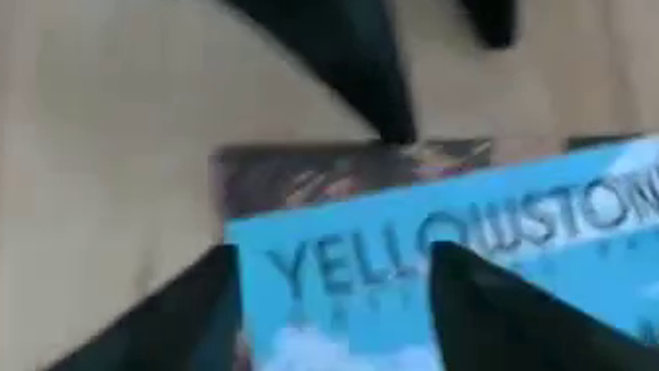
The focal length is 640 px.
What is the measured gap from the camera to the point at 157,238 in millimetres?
180

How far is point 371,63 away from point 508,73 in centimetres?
8.0

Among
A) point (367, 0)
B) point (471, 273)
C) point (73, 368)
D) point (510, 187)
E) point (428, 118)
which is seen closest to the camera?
point (73, 368)

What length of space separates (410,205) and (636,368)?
109mm

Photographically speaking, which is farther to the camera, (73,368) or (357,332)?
(357,332)

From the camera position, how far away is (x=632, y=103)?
0.767ft

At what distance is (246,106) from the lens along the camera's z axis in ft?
0.652

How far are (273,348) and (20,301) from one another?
70mm

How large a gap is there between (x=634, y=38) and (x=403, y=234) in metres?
0.137

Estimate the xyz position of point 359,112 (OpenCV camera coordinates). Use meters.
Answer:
(0.008, -0.020, 0.177)

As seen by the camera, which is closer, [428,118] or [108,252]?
[108,252]

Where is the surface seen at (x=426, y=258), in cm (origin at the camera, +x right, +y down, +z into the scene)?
(2.5, 1.9, 17.1)

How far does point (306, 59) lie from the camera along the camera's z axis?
6.68 inches

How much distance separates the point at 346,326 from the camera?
0.163 metres

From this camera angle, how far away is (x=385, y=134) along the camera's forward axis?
0.181 m

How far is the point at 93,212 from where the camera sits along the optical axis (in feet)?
0.583

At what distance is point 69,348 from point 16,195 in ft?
0.149

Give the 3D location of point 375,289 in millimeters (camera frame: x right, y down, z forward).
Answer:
(11, 27, 167)

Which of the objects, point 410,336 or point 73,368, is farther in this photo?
point 410,336

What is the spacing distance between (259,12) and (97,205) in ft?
0.234

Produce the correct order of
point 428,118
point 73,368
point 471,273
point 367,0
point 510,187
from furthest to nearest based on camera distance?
point 428,118 > point 510,187 > point 367,0 > point 471,273 > point 73,368

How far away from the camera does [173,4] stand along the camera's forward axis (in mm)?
204

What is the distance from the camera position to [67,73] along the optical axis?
18.9 centimetres
